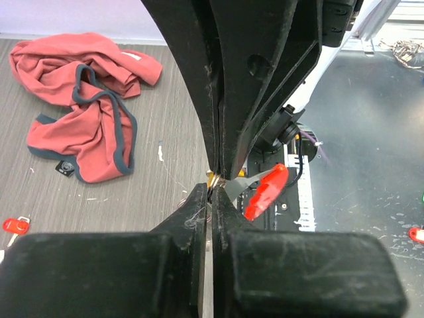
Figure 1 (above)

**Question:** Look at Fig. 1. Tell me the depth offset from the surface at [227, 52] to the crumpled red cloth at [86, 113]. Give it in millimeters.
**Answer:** The range offset of the crumpled red cloth at [86, 113] beyond the surface at [227, 52] is 397mm.

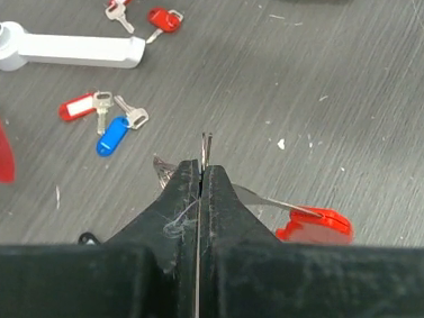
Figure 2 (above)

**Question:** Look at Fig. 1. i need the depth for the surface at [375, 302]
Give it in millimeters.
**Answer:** The image puts the surface at [375, 302] at a depth of 30mm.

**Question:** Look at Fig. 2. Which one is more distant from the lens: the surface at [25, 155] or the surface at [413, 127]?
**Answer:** Between the surface at [25, 155] and the surface at [413, 127], the more distant from the lens is the surface at [25, 155].

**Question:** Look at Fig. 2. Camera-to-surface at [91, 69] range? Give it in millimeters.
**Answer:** The surface at [91, 69] appears at a camera distance of 512mm.

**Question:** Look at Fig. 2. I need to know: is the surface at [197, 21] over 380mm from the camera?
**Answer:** yes

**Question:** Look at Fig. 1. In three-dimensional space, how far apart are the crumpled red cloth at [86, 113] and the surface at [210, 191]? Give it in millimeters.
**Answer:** A string stretched from the crumpled red cloth at [86, 113] to the surface at [210, 191] would measure 423mm.

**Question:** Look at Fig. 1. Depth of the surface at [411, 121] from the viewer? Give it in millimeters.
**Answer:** Looking through the camera, the surface at [411, 121] is about 534mm away.

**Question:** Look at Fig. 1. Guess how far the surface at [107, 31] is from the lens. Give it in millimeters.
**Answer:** Along the camera's viewing axis, the surface at [107, 31] is 645mm out.

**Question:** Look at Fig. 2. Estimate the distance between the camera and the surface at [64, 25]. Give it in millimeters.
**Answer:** Looking through the camera, the surface at [64, 25] is about 543mm away.

